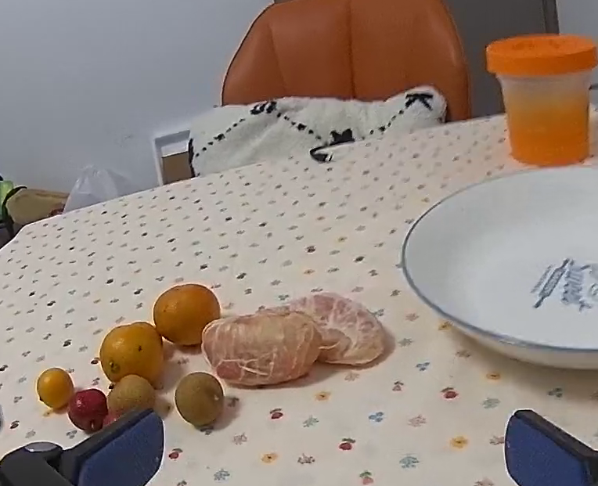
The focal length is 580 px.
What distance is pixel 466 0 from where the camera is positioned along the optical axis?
5.518 feet

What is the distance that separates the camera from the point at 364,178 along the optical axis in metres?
0.553

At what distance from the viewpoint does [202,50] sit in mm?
1774

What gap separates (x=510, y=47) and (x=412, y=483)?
398 mm

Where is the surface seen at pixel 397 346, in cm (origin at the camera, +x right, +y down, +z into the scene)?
(5.4, 5.7, 31.8)

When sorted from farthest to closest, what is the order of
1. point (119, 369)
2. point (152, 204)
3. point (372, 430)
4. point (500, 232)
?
point (152, 204) > point (500, 232) > point (119, 369) > point (372, 430)

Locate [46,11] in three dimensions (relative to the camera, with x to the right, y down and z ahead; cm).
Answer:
(-83.9, -77.0, 170.2)

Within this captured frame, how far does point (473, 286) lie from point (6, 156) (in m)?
1.987

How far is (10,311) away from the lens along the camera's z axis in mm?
482

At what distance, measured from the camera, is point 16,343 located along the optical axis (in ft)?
1.393

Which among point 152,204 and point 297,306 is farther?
point 152,204

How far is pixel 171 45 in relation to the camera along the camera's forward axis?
5.787 ft

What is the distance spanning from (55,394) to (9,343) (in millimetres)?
131

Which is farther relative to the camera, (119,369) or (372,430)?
(119,369)

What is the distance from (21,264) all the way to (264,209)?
0.273m

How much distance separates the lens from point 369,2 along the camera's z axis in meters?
1.031

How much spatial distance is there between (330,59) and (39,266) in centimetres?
70.9

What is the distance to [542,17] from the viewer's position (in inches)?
66.63

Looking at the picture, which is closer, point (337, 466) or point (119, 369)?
point (337, 466)

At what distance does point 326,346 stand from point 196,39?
1.645 meters

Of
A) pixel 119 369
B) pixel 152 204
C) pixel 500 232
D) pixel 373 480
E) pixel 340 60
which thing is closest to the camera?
pixel 373 480

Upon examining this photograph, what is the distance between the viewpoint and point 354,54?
1062mm

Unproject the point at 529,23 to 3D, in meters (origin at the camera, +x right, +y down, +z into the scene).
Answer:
(0.736, -0.722, 1.704)
